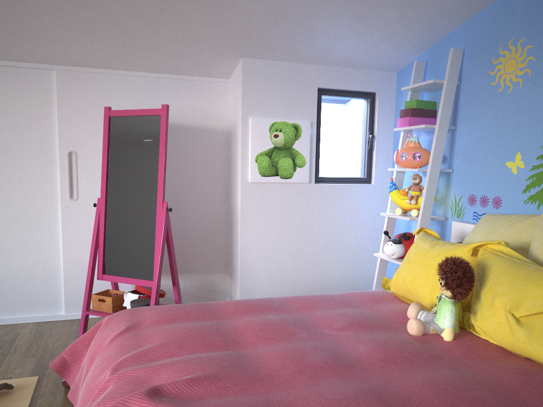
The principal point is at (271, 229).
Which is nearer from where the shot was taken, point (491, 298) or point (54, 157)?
point (491, 298)

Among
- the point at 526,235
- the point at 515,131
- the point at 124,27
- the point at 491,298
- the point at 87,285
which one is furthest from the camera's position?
the point at 87,285

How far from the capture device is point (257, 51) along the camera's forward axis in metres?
3.08

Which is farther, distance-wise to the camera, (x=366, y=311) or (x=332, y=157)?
(x=332, y=157)

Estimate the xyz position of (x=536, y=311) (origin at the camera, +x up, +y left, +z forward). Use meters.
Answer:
(-0.28, -0.90, 1.59)

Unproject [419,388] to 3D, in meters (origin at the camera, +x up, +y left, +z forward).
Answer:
(-0.47, -0.44, 1.40)

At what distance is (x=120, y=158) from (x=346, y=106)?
1.67m

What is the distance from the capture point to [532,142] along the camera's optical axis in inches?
95.3

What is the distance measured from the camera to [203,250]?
3.62 metres

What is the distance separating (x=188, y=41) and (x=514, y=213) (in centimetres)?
215

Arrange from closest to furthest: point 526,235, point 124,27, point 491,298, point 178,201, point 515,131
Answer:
point 491,298, point 526,235, point 515,131, point 124,27, point 178,201

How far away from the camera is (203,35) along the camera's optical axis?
284 cm

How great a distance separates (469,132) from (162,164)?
6.18 feet

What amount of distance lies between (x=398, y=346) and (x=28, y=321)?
8.81 ft

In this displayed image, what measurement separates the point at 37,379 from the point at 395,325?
5.98 feet

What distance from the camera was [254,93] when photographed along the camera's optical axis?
3.22 metres

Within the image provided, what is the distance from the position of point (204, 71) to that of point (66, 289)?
1.84m

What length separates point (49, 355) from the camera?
2727 mm

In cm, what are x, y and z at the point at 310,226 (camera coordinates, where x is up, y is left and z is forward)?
(2, -29, 348)

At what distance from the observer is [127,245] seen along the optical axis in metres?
3.03

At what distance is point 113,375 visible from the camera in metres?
1.53

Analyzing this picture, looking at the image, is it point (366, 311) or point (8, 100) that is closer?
point (366, 311)

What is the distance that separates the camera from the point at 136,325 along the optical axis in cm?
198
